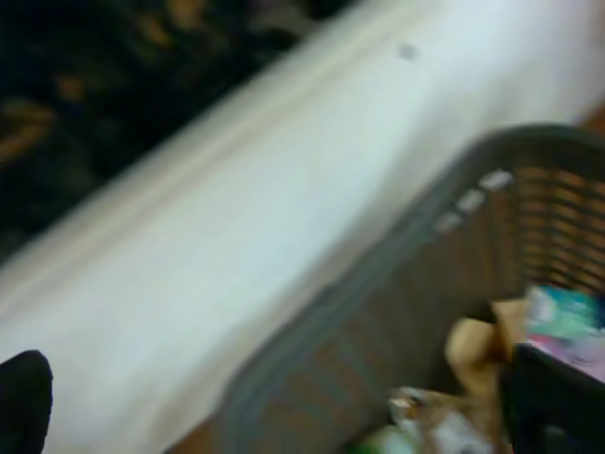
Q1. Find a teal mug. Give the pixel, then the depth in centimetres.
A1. No teal mug in this image.

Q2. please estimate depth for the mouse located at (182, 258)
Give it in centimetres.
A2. Not in this picture.

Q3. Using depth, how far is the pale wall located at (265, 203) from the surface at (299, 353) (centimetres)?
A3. 20.1

